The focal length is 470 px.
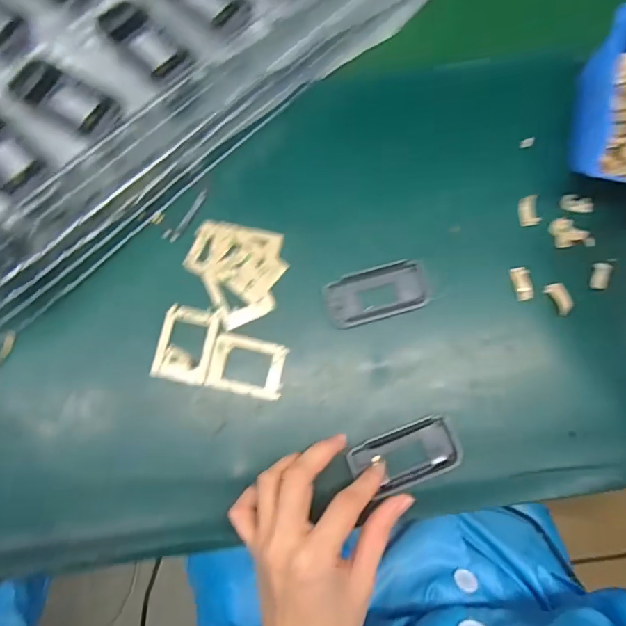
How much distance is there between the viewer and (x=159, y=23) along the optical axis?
0.329 meters

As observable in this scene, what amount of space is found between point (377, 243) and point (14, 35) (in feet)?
0.967

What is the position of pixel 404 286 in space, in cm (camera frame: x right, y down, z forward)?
(6.9, -2.0, 35.8)

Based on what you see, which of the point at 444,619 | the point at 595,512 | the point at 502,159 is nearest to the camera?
the point at 444,619

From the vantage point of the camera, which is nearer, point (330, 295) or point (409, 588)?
point (330, 295)

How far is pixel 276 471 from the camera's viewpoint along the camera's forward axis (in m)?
0.302

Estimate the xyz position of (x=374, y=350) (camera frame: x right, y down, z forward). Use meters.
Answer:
(0.046, 0.028, 0.352)

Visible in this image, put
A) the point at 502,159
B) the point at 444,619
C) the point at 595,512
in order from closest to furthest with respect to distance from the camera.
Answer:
the point at 444,619
the point at 502,159
the point at 595,512

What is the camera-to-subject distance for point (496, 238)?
0.378 m

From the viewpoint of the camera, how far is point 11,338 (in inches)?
13.63

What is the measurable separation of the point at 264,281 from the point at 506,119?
0.243m

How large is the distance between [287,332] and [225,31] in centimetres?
21.7

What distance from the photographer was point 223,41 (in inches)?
13.07

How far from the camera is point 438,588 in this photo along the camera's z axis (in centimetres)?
39.5

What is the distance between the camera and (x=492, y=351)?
355 millimetres

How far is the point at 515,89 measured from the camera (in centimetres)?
39.1

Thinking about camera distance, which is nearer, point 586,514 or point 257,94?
point 257,94

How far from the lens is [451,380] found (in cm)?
34.8

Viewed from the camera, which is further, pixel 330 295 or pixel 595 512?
pixel 595 512

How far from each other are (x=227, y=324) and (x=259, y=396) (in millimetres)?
59

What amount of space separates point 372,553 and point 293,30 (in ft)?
1.219

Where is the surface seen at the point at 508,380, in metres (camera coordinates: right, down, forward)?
(0.145, 0.050, 0.351)

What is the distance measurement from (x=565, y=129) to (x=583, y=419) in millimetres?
238
